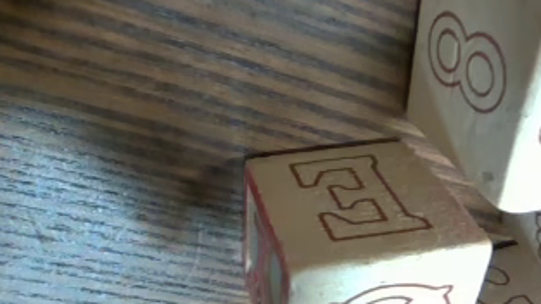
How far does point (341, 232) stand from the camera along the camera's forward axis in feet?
0.275

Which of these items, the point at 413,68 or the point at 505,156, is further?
the point at 413,68

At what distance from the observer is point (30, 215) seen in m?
0.096

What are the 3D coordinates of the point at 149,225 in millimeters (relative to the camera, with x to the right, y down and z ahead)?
(-23, 14, 104)

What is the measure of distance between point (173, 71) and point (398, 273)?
0.150 feet

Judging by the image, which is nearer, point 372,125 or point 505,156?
point 505,156

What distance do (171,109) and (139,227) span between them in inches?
1.00

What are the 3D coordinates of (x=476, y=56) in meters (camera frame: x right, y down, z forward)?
(0.027, -0.013, 0.080)

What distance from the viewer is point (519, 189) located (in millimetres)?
79

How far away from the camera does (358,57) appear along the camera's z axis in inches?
3.80

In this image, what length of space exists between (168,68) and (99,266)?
43mm

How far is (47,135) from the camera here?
0.292ft

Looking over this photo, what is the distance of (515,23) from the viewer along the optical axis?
2.80 inches

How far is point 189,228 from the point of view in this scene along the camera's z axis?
10.6 cm

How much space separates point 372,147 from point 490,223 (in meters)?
0.040

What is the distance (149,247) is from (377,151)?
4.6cm

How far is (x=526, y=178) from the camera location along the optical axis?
7.8 cm

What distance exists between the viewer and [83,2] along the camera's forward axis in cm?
8.0

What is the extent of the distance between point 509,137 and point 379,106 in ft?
0.098

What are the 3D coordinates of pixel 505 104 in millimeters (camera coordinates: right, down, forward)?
(30, -6, 76)

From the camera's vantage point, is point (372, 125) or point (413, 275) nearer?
point (413, 275)
